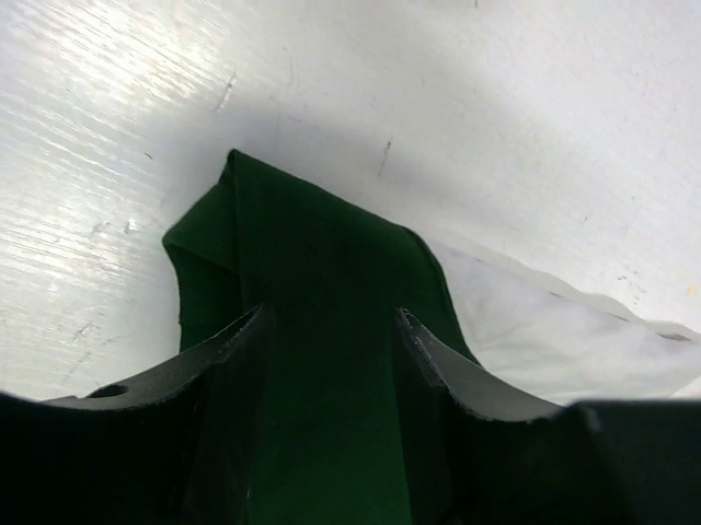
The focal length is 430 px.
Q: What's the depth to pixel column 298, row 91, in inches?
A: 6.2 inches
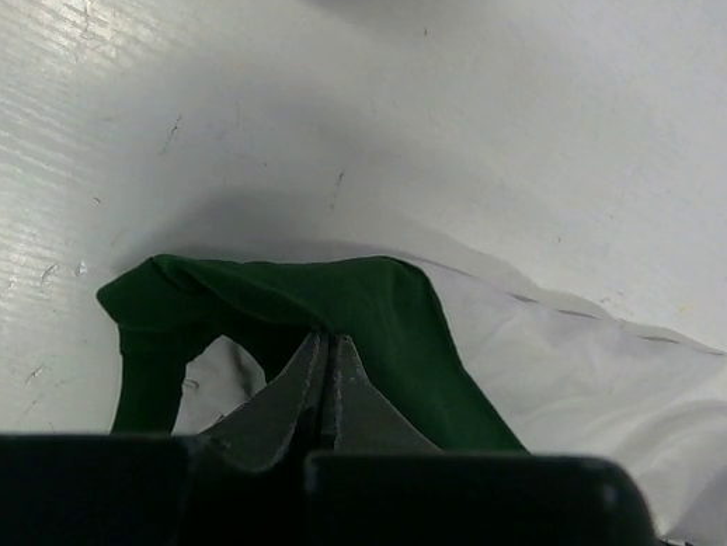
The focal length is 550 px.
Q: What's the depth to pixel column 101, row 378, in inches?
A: 8.3 inches
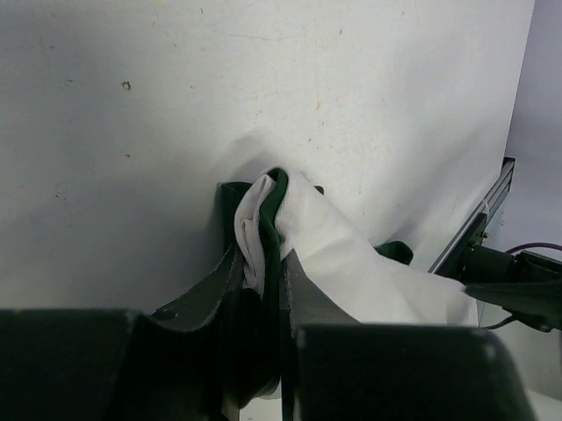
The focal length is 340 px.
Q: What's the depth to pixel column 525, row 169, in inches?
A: 25.7 inches
